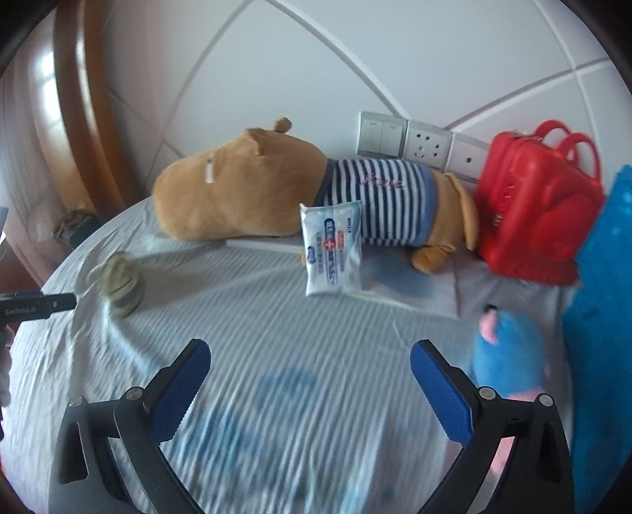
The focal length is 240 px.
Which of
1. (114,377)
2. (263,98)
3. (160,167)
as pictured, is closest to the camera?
(114,377)

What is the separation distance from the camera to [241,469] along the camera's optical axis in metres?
0.172

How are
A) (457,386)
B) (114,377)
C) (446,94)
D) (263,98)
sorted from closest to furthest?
(457,386), (114,377), (446,94), (263,98)

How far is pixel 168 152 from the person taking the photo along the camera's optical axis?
1.645 ft

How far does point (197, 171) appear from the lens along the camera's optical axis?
0.941 ft

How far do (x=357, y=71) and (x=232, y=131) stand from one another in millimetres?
282

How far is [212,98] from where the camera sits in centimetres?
38.3

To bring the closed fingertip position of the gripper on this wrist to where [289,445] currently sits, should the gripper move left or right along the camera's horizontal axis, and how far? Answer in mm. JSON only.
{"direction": "left", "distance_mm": 22}

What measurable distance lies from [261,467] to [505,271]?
43.3 cm

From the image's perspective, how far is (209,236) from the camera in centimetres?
33.8

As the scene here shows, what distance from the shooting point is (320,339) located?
10.80 inches

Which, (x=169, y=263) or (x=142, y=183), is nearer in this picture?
(x=169, y=263)

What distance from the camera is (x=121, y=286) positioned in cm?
27.5

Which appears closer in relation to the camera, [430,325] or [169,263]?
[430,325]

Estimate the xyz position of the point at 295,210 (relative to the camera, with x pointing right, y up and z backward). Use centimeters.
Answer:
(-1.9, 7.3, -29.0)

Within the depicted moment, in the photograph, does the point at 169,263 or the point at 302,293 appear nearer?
the point at 302,293

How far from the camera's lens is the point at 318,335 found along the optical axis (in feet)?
0.911

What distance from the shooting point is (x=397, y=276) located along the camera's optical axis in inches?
12.89

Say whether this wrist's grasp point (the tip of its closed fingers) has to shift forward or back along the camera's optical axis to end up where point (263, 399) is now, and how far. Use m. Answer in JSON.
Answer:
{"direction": "forward", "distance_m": 0.097}

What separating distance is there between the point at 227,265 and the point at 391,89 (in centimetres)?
39.7

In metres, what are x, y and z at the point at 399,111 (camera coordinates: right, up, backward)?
(0.153, 0.274, -0.335)

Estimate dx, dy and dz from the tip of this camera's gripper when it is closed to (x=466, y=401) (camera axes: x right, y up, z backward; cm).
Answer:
(5.1, -0.7, 6.9)

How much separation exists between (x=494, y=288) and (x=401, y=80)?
376 millimetres

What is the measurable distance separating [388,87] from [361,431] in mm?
487

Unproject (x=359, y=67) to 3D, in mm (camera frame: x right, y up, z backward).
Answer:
(80, 338, -294)

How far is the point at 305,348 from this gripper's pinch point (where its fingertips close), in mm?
147

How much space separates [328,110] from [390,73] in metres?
0.133
